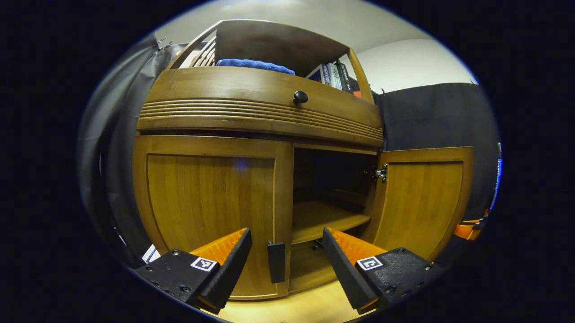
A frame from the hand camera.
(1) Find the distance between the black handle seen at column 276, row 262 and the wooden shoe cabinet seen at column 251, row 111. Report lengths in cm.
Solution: Roughly 30.5 cm.
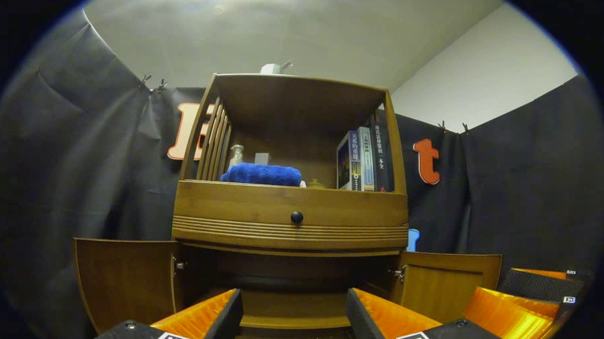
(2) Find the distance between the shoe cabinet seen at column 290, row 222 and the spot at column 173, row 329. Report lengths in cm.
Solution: Roughly 35.7 cm.
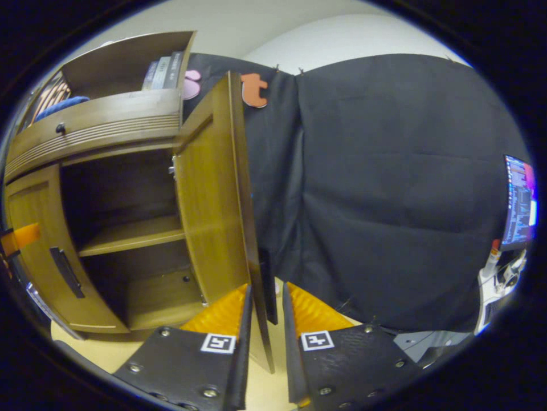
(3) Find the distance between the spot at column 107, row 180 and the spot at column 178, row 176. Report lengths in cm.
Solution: Roughly 42.5 cm.
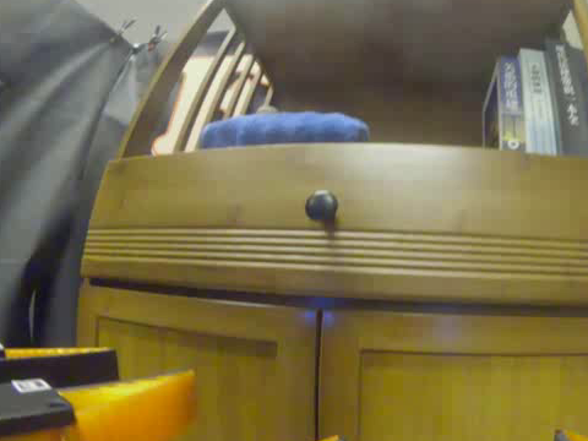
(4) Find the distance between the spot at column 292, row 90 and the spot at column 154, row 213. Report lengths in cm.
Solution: Roughly 63.6 cm.
